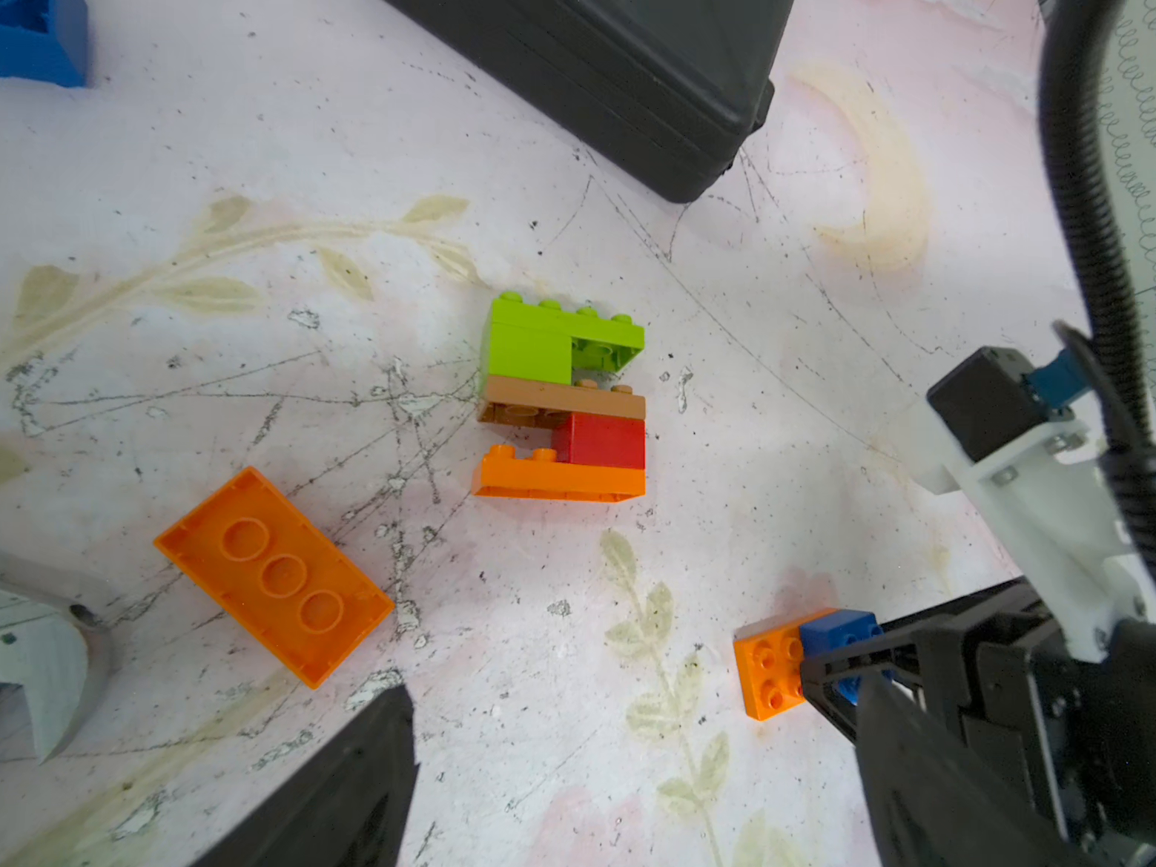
- What is the depth value of the orange brick at (245, 545)?
- 16.0cm
- What's the overall length of the orange brick at (245, 545)?
- 6.4cm
